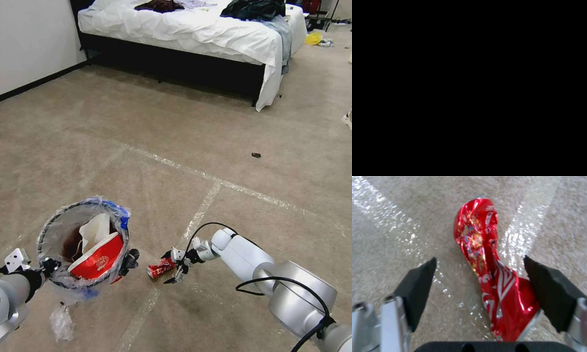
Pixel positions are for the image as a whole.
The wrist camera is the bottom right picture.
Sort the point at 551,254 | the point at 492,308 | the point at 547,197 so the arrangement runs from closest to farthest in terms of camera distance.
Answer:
the point at 492,308
the point at 551,254
the point at 547,197

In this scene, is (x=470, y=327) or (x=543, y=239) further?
(x=543, y=239)

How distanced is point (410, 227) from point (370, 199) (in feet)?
0.314

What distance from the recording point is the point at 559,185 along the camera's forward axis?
196 millimetres

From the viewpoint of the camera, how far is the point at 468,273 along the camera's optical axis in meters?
0.157

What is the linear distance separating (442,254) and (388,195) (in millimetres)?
132

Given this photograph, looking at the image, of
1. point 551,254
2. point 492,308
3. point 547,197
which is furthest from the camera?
point 547,197

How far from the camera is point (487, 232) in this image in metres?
0.135

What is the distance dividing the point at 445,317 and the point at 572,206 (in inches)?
8.65

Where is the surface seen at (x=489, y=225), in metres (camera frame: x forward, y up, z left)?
(0.137, 0.033, -0.023)

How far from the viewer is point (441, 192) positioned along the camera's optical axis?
0.650 ft

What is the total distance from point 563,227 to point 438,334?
0.197 metres

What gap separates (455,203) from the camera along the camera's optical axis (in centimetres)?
18.9

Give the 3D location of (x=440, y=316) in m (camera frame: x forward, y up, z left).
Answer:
(0.142, -0.048, 0.035)

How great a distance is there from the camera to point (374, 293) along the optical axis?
154mm

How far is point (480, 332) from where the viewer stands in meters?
0.135

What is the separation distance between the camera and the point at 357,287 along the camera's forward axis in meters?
0.157

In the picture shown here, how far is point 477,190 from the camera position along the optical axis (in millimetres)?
198

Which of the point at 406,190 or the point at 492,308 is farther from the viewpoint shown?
the point at 406,190

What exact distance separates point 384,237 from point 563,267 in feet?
0.816

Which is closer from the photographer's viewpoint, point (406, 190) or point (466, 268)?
point (466, 268)

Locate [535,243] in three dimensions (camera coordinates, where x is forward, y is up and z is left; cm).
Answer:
(16.0, 2.1, -8.8)
